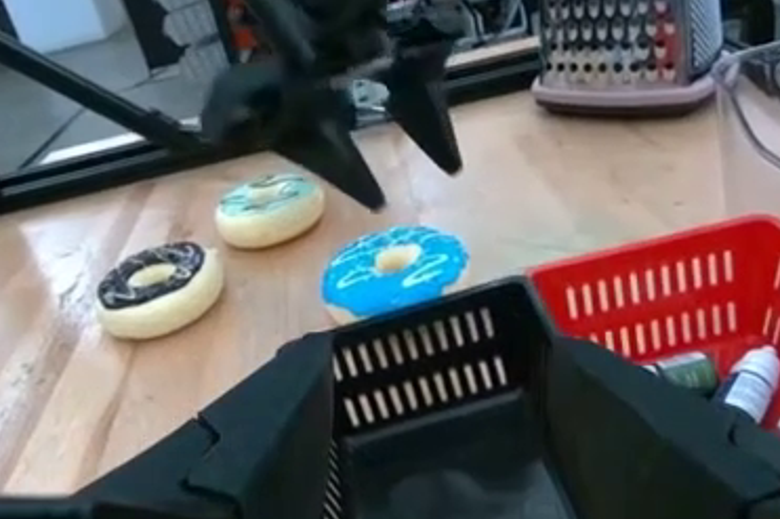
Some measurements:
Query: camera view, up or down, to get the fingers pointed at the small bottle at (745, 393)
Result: down
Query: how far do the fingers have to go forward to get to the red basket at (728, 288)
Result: 17.9 centimeters
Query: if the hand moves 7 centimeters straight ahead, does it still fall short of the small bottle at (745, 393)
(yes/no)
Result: yes
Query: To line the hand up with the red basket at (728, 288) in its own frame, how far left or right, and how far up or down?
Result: 14.7 centimeters right / 6.9 centimeters down
